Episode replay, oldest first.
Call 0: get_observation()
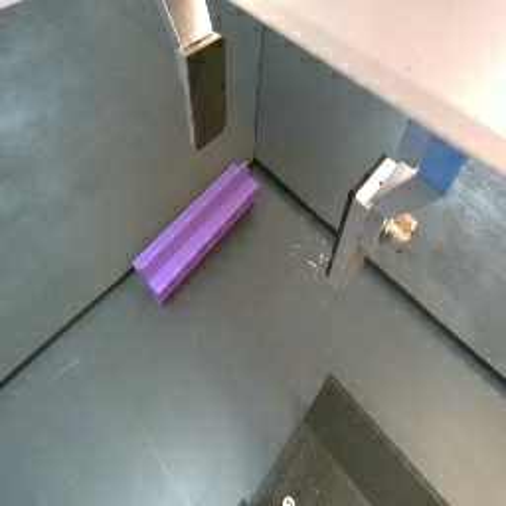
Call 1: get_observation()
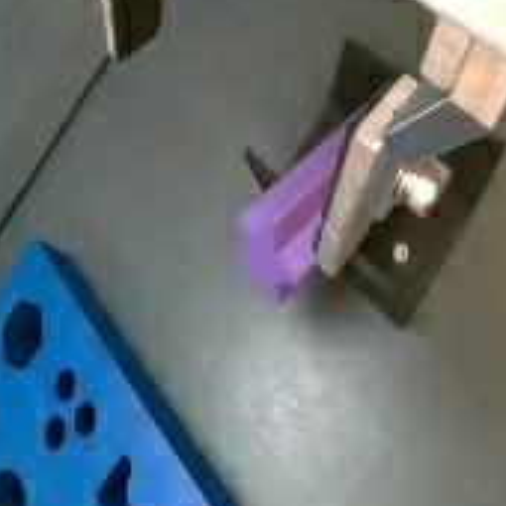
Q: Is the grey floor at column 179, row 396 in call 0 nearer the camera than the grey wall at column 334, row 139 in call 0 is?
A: Yes
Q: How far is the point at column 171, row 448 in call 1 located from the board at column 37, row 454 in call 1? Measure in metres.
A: 0.108 meters
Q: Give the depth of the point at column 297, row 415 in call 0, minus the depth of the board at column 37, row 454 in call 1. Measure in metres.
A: -0.059 meters
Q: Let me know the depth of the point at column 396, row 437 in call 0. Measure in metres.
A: 0.264 meters
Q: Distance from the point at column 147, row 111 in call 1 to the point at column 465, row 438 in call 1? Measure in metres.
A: 0.319 meters
